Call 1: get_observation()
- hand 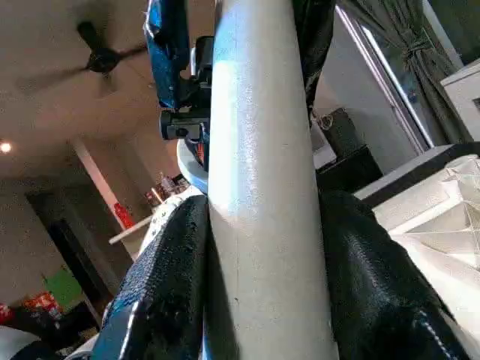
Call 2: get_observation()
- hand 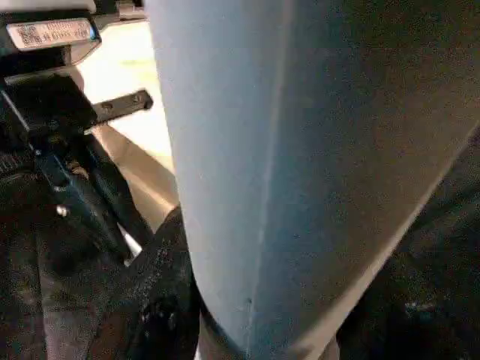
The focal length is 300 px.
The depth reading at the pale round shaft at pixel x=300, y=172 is 4 cm.
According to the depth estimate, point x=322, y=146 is 4 cm from the camera.
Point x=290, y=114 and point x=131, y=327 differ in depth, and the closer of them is point x=290, y=114.
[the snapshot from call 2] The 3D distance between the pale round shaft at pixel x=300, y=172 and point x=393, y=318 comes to 5 cm.
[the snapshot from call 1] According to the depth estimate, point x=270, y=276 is 8 cm from the camera.
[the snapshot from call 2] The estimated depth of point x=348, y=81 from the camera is 4 cm.
